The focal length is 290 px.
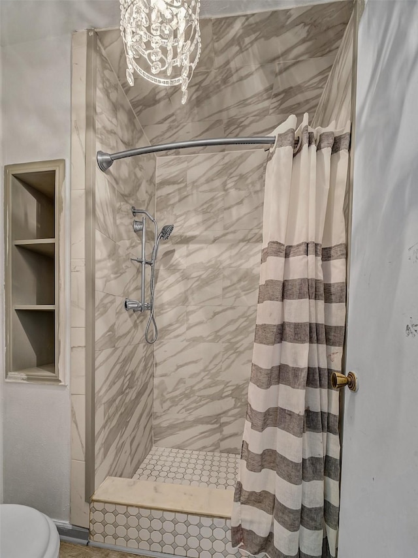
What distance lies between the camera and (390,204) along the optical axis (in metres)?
0.58

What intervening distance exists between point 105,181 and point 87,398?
1027mm

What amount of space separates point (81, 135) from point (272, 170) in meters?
0.87

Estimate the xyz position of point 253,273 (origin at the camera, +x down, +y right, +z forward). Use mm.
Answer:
(-38, 322, 2117)

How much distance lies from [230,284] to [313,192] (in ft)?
3.64

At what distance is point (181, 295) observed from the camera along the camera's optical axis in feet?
7.20

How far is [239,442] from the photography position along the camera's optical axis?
208 cm

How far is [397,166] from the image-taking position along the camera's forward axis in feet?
1.82

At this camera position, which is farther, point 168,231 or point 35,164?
point 168,231

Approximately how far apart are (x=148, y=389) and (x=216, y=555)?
107 cm

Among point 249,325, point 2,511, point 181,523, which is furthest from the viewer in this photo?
point 249,325

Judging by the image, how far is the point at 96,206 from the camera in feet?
4.50

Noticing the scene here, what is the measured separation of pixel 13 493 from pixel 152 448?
0.95m

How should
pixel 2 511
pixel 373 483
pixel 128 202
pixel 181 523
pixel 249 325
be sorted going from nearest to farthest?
pixel 373 483 < pixel 2 511 < pixel 181 523 < pixel 128 202 < pixel 249 325

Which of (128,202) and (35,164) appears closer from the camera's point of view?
(35,164)

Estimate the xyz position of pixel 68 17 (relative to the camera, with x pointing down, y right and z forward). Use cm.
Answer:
(-115, -61, 129)

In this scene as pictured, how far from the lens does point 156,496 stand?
1307 millimetres

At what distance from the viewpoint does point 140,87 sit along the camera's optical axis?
5.36 ft

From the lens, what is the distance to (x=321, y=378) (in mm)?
1112

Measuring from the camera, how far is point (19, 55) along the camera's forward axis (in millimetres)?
1383

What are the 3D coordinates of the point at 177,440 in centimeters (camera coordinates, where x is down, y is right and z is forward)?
(118, -23, 215)

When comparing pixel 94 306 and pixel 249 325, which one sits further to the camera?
pixel 249 325

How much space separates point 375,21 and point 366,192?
0.40 meters
